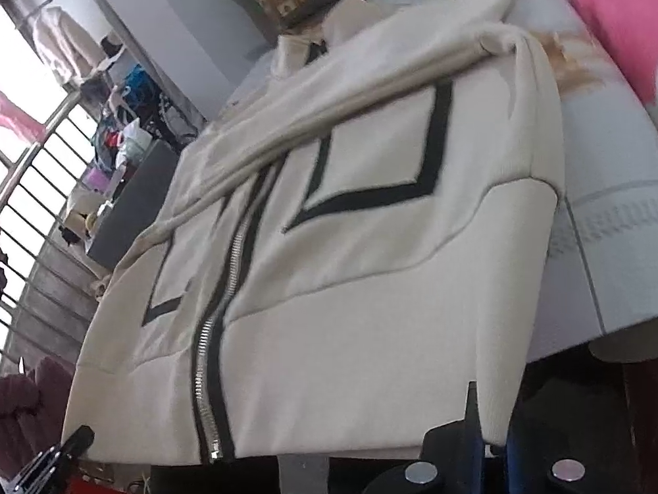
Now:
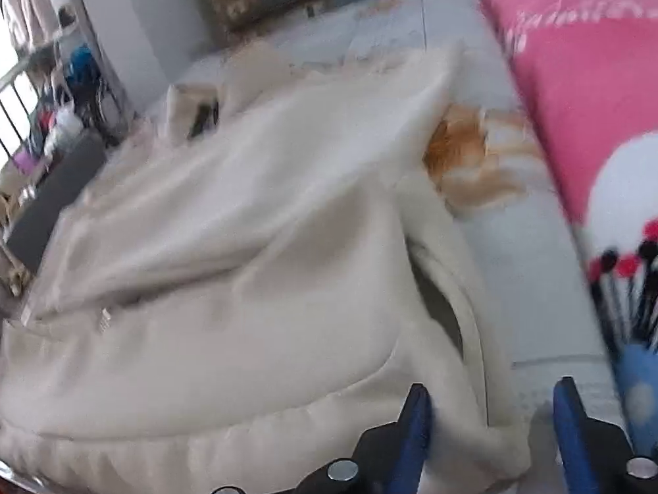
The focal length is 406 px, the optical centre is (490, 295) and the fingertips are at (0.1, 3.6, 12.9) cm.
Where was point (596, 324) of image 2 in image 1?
out of view
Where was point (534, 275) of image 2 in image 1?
[620, 132]
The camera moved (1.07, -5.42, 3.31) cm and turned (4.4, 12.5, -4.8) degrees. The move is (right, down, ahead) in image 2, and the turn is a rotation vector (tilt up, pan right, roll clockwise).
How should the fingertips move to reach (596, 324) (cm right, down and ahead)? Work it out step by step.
Same point in image 1: out of view, so can't triangulate
Depth ≈ 16.4 cm
Right of the camera = (x − centre x) × depth ÷ focal length = (596 − 490) × 16.4 ÷ 406 = 4.3 cm
Down from the camera = (y − centre y) × depth ÷ focal length = (324 − 295) × 16.4 ÷ 406 = 1.2 cm
Offset = (right, down, depth) − fingertips = (4.3, 1.2, 16.4) − (0.1, 3.6, 12.9) = (4.2, -2.4, 3.5) cm
If I closed now, would that point be between the fingertips? no
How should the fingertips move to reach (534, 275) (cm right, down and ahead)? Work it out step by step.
Same point in image 1: (620, 132)
Lens distortion: too large to triangulate
Depth ≈ 16.9 cm
Right of the camera = (x − centre x) × depth ÷ focal length = (534 − 490) × 16.9 ÷ 406 = 1.8 cm
Down from the camera = (y − centre y) × depth ÷ focal length = (275 − 295) × 16.9 ÷ 406 = -0.8 cm
Offset = (right, down, depth) − fingertips = (1.8, -0.8, 16.9) − (0.1, 3.6, 12.9) = (1.7, -4.4, 4.0) cm
If I closed now, would that point be between the fingertips? no
